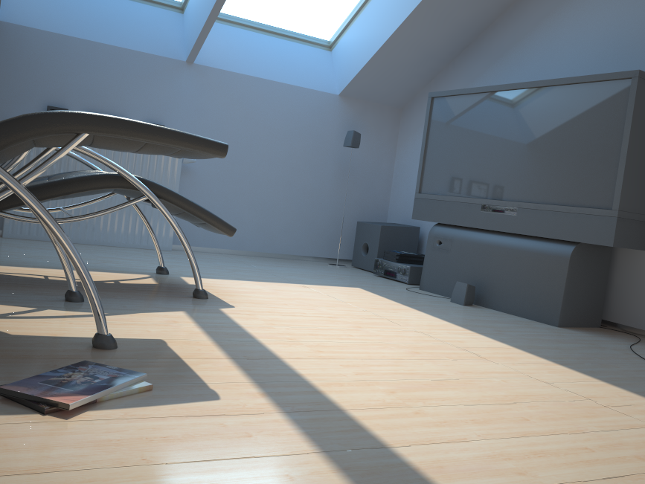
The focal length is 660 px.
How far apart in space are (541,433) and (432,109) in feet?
11.3

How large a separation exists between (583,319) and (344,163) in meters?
2.77

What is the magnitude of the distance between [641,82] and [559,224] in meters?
0.88

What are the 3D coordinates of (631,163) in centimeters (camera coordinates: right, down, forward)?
(167, -42, 353)

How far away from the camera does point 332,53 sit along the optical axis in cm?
606

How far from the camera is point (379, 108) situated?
608cm

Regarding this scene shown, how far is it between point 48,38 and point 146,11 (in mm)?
840

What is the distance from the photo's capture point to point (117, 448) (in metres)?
1.30

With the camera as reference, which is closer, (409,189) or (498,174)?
(498,174)

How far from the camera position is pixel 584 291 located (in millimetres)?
3814

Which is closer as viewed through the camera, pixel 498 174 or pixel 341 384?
pixel 341 384

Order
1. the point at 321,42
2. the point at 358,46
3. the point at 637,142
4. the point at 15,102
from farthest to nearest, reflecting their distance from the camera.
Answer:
the point at 321,42 → the point at 358,46 → the point at 15,102 → the point at 637,142

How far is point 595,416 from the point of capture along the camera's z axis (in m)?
1.96

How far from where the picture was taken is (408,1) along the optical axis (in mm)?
4999

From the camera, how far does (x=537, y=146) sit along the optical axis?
13.2ft

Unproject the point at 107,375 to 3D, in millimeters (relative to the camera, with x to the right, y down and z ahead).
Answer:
(-544, 337, 1680)

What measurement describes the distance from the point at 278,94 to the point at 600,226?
3.01 m

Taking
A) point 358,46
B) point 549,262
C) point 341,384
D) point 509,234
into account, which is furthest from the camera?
point 358,46

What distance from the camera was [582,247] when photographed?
3755 mm

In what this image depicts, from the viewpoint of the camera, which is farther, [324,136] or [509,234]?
[324,136]

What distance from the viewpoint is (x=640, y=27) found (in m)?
3.95

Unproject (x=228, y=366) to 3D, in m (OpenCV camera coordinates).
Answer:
(-0.28, 0.38, 2.01)

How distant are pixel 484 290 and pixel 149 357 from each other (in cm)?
271
